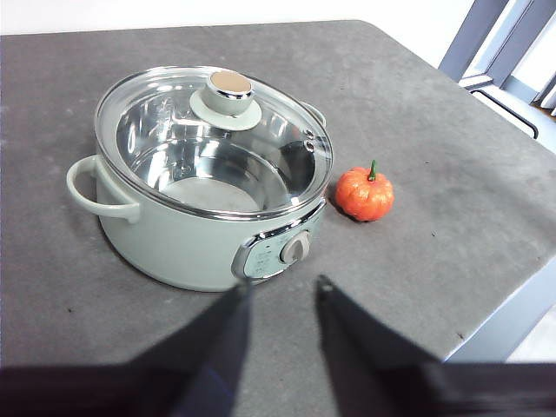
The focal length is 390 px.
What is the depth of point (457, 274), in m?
0.553
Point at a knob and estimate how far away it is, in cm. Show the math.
Pixel: (296, 249)
Edges: (284, 261), (309, 237)
Size in pixels = sqrt((309 - 284)**2 + (261 - 237)**2) = 35 px
Physical size ~ 3.5 cm
Depth = focal length * physical size / size in pixels = 390 * 3.5 / 35 = 39.0 cm
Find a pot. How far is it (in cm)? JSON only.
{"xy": [211, 164], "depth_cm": 53.4}
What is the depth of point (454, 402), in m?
0.052
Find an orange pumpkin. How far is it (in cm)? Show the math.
Pixel: (363, 190)
Edges: (348, 171), (380, 216)
Size in pixels = sqrt((380 - 348)**2 + (216 - 171)**2) = 55 px
Physical size ~ 7.9 cm
Depth = focal length * physical size / size in pixels = 390 * 7.9 / 55 = 56.0 cm
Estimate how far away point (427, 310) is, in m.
0.496
